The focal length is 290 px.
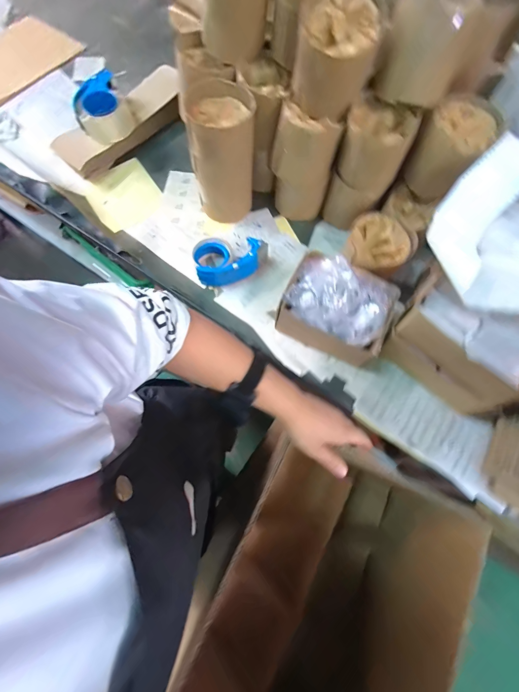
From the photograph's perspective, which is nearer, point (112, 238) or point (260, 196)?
point (112, 238)

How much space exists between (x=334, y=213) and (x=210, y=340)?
0.450 meters

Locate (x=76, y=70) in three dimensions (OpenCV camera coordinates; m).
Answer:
(-0.521, -0.785, 0.815)

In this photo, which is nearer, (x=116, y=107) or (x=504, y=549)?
(x=116, y=107)

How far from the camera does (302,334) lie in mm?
574

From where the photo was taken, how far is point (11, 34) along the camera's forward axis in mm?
811

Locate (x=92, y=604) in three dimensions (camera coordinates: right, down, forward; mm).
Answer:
(-84, 130, 144)

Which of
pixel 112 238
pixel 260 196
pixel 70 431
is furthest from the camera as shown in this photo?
pixel 260 196

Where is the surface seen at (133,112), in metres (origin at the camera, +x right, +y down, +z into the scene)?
(-0.309, -0.571, 0.701)

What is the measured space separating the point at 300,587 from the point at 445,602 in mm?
238

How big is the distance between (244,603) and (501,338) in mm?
643

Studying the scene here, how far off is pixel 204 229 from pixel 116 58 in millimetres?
686

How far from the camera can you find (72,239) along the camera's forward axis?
1.101 meters

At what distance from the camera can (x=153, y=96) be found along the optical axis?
71.4 centimetres

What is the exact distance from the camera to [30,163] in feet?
2.587

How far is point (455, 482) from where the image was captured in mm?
494

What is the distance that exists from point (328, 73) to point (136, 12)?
0.847 m

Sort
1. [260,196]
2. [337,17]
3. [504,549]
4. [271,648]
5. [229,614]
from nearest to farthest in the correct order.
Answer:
[337,17] → [271,648] → [229,614] → [260,196] → [504,549]

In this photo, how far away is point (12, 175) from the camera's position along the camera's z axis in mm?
700

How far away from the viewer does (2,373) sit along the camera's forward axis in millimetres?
122

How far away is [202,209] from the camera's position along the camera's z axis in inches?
26.97

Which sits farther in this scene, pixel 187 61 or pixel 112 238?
pixel 112 238

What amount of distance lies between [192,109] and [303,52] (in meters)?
0.203
